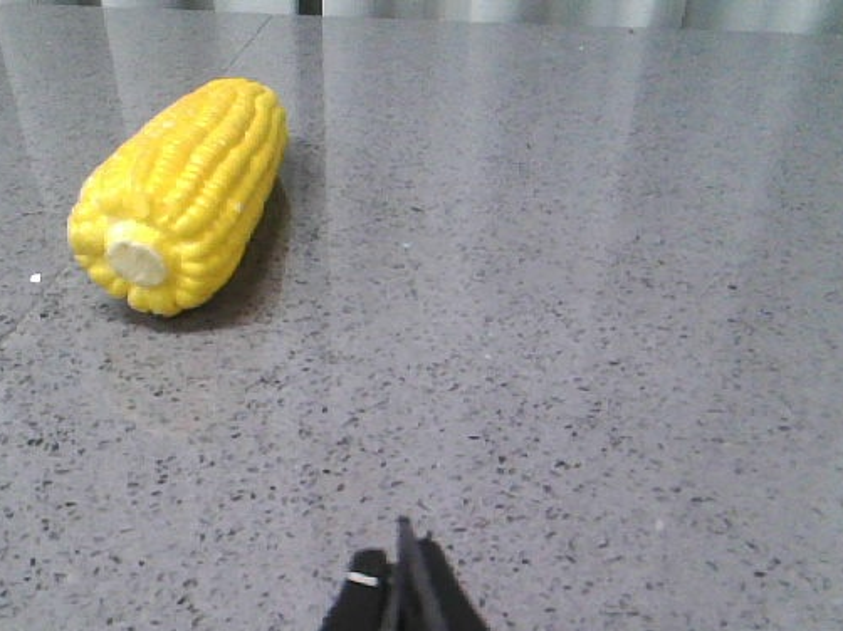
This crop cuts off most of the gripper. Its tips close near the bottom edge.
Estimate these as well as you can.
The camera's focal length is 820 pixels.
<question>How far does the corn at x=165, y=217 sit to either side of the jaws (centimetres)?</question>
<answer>Left by 6.9 cm.</answer>
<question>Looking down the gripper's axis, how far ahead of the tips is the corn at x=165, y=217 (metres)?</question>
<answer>0.146 m.</answer>
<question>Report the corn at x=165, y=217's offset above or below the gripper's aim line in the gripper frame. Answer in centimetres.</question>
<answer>Up by 3.1 cm.</answer>
